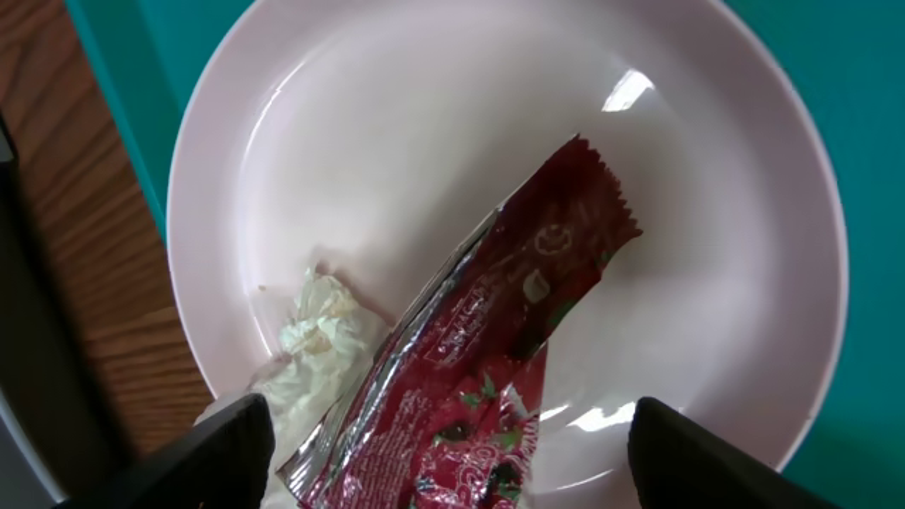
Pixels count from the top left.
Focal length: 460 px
**For the red wrapper @ column 431, row 450 to reach the location of the teal tray @ column 835, row 40, what distances along the camera's left/right, up/down and forward/back are needed?**
0.10 m to the right / 0.10 m up / 0.01 m back

**In the camera image, is the red wrapper @ column 431, row 450 up or down from the large white plate @ column 382, row 108?**
down

**Which direction, right or left, would a robot push the large white plate @ column 382, row 108 to get it to the teal tray @ column 835, row 40?**
right

**Is advancing the gripper 0.05 m too little to take its fingertips up to the large white plate @ column 382, row 108? (yes/no)**
yes

